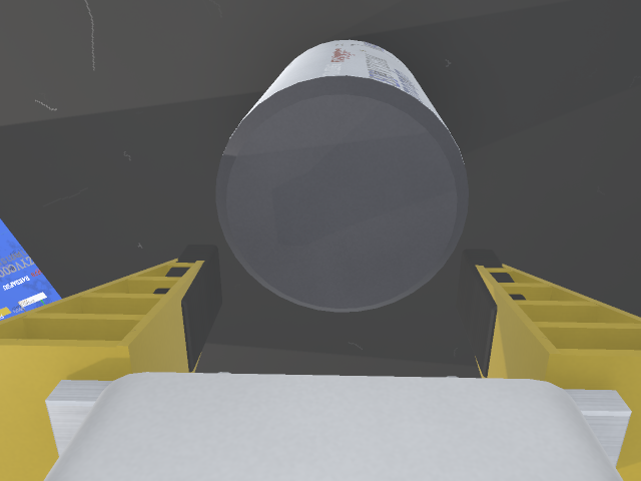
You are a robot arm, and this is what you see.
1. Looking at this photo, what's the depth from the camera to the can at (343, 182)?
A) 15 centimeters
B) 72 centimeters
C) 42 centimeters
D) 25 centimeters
A)
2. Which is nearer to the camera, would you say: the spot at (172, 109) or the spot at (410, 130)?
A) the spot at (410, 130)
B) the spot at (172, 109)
A)
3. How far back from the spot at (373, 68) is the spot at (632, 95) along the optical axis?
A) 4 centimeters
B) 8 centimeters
B)
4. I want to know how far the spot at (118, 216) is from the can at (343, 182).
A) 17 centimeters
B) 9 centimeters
A)
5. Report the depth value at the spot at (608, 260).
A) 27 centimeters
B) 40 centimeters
A)
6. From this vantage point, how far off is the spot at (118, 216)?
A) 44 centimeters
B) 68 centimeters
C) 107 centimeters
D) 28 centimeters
D)
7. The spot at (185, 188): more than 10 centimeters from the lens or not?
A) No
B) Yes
B)
